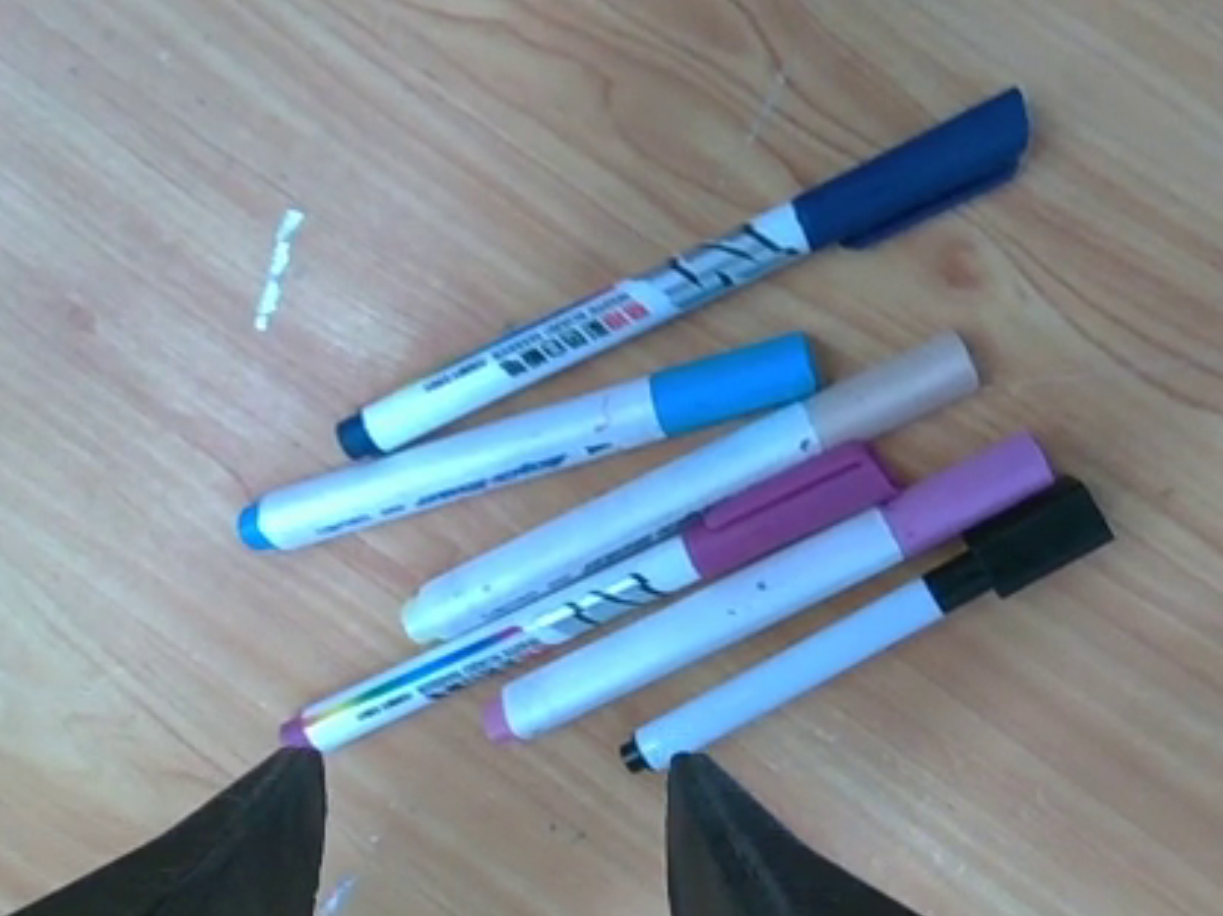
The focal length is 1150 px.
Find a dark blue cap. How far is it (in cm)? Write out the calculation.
Location: (920, 166)
Edge pixels: (901, 142), (936, 213)
Apparent size = √((936 - 901)² + (213 - 142)²) = 79 px
True size ≈ 1.5 cm
Depth = focal length · true size / apparent size = 1150 · 1.5 / 79 = 21.8 cm
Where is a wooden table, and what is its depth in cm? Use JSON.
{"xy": [1141, 905], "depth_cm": 23.8}
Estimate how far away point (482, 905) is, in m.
0.267
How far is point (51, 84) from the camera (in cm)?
23.9
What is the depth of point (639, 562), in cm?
23.1
